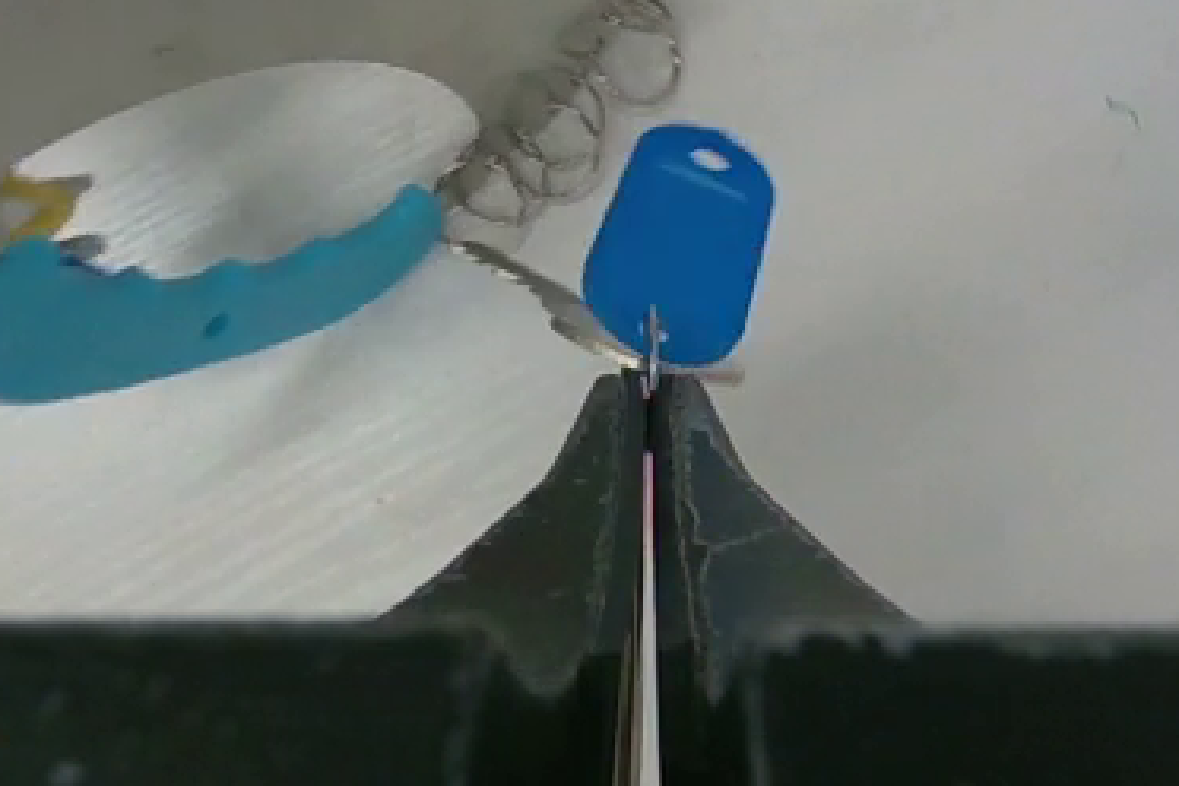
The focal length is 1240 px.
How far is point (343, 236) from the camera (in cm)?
27.2
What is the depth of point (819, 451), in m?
0.287
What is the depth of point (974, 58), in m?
0.302
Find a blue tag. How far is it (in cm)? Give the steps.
Location: (679, 239)
Edge pixels: (605, 212), (755, 272)
Apparent size = sqrt((755 - 605)^2 + (272 - 212)^2) = 162 px
Physical size ≈ 2.1 cm
Distance = focal length * physical size / apparent size = 1240 * 2.1 / 162 = 16.1 cm
